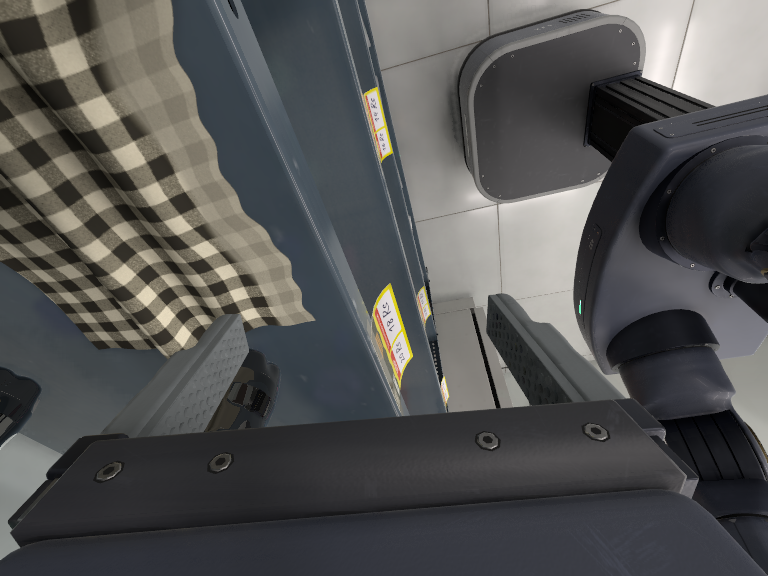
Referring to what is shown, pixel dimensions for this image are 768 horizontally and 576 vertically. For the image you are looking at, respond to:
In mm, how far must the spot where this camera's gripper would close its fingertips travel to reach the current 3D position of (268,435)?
93

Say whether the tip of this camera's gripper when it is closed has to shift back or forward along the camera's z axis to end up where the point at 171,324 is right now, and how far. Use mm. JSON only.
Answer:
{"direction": "forward", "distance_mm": 71}

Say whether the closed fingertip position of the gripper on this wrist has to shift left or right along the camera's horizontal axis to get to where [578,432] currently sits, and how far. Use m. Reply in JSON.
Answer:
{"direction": "right", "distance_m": 0.045}

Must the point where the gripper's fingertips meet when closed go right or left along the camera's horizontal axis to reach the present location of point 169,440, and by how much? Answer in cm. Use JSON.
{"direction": "left", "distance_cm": 3.6}

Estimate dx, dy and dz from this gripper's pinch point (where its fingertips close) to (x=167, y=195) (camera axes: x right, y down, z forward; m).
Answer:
(-0.101, -0.063, 0.015)

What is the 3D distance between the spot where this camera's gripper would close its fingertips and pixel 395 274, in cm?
55.7

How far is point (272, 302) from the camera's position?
9.22 inches

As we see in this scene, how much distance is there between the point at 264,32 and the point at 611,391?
54.5cm

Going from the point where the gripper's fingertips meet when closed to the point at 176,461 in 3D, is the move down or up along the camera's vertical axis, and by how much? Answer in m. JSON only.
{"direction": "down", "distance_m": 0.017}

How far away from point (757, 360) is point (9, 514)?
2.98 metres

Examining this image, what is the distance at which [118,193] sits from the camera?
181mm

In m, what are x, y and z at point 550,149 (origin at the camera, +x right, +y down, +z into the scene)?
(0.523, -0.435, 1.112)

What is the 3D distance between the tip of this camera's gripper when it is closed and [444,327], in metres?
1.60

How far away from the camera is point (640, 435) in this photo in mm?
66

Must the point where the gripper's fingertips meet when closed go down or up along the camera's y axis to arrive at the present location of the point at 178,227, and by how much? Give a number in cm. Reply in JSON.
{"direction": "up", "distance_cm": 4.8}

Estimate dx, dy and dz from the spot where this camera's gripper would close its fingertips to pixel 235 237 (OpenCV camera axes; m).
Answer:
(-0.076, -0.045, 0.037)

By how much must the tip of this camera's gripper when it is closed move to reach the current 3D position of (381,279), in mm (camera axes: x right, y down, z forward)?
(3, -34, 563)

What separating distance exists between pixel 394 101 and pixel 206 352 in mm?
1315

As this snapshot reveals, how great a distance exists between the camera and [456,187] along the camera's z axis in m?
1.47

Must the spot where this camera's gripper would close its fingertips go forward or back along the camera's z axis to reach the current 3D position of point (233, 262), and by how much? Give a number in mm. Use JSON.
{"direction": "forward", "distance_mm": 49}
